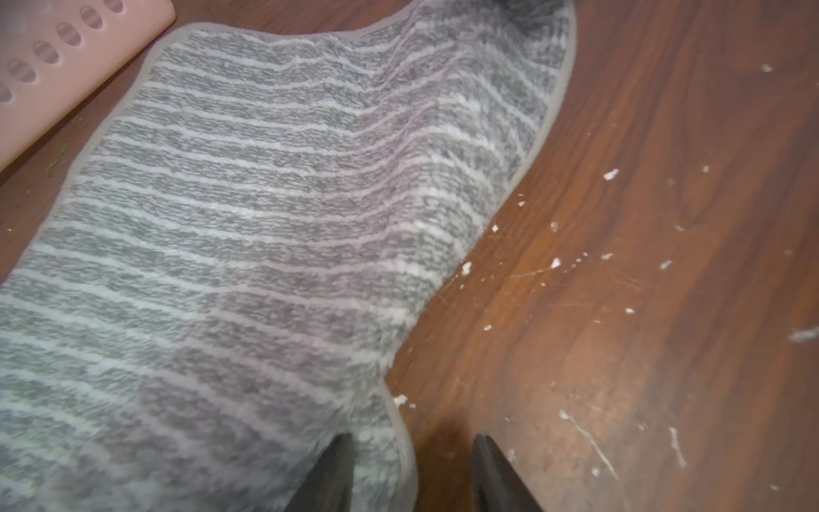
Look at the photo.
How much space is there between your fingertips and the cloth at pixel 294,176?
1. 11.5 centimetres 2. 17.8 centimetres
1
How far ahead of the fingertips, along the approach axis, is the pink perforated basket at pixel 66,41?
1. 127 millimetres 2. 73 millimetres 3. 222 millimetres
1
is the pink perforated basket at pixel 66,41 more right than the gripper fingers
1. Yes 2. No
2
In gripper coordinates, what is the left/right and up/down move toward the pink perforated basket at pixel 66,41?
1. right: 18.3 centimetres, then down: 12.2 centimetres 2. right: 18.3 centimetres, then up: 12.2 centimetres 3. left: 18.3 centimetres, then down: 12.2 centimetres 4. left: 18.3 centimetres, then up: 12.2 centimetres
4
